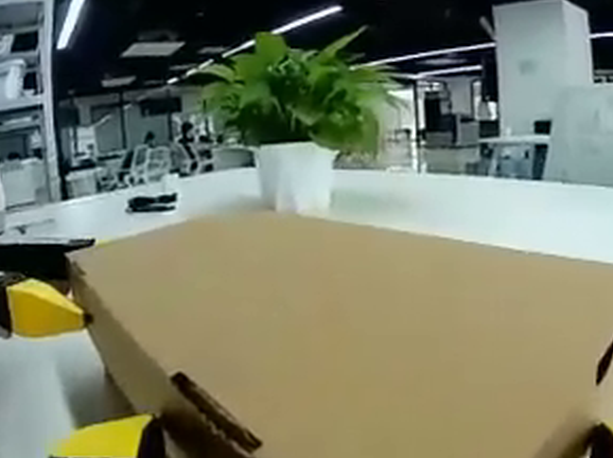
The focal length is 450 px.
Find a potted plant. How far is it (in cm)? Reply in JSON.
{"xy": [304, 107], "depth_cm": 73.7}
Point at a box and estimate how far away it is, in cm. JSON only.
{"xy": [378, 399], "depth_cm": 9.5}
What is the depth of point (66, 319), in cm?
18.8
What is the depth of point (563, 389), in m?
0.090
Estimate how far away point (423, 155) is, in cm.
527.6
